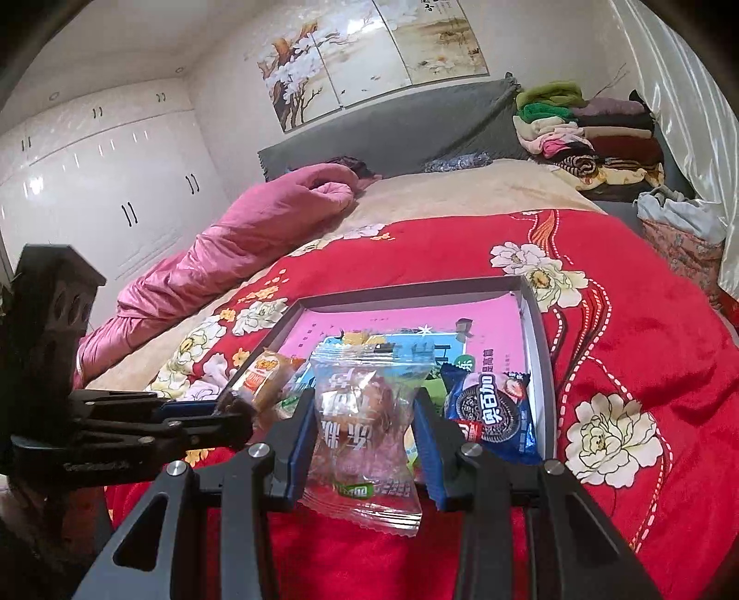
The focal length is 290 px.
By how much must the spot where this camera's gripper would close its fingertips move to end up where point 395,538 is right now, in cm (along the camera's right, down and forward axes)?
(1.7, 9.8, 1.0)

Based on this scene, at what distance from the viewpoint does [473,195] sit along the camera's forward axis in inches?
31.30

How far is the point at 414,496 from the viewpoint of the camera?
95mm

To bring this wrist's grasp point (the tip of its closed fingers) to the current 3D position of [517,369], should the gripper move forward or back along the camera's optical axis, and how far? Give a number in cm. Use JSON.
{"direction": "forward", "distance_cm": 8.3}

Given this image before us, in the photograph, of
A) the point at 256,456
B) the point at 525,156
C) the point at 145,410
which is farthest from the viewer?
the point at 525,156

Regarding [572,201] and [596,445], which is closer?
[596,445]

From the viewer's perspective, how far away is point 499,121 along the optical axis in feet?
4.563

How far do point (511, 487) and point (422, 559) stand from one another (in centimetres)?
11.5

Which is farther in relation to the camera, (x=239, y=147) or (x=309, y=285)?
(x=239, y=147)

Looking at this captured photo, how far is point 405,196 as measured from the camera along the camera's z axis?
102.7cm

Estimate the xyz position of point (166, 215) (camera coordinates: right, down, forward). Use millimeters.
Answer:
(-1838, -988, 1981)

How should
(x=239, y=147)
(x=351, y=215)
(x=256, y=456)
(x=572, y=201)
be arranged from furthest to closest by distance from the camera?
(x=239, y=147), (x=351, y=215), (x=572, y=201), (x=256, y=456)

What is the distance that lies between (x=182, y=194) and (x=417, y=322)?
2.860m

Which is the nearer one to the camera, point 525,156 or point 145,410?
point 145,410

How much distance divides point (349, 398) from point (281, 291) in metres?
0.448

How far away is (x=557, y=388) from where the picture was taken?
179 mm

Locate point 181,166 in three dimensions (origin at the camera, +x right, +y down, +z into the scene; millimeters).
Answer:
(-1840, -1552, 2048)

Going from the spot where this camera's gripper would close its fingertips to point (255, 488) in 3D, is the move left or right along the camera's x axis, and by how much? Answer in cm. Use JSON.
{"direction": "left", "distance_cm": 3.0}

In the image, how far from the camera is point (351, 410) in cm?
9.7

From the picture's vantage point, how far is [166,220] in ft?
6.545

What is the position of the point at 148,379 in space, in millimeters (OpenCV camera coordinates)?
(-452, 116, 453)

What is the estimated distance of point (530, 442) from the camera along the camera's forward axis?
126 millimetres

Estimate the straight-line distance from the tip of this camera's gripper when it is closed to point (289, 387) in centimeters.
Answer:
13.6

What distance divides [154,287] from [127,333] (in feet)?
0.544

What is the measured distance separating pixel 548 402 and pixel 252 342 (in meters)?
0.357

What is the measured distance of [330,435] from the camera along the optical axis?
0.098m

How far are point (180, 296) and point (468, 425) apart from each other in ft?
2.647
